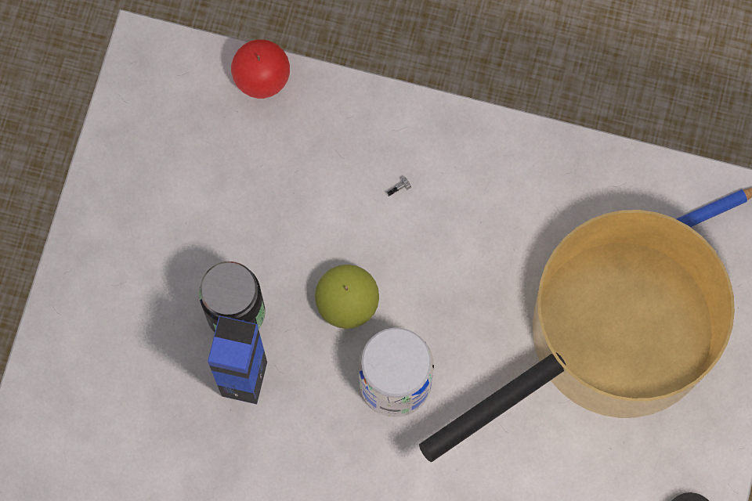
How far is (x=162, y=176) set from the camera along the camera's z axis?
7.346ft

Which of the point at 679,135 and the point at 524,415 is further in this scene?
the point at 679,135

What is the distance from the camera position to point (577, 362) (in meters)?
2.183

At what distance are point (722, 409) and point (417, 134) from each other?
44.4cm

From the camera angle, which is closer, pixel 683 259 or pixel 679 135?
pixel 683 259

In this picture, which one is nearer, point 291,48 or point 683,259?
point 683,259

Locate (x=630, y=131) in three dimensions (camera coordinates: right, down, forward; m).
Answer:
(0.383, -0.180, 3.091)

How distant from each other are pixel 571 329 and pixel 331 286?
263mm

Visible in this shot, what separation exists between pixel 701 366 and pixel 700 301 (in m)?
0.071

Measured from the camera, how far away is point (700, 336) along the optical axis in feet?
7.183

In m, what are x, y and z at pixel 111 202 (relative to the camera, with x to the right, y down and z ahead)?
(-0.287, -0.052, 2.232)

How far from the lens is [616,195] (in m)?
2.233

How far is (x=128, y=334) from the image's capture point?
86.41 inches

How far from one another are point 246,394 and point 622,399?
0.388 metres

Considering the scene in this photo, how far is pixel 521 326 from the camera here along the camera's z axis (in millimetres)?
2196

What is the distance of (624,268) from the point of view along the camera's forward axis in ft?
7.244

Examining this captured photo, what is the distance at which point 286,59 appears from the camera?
222.7cm
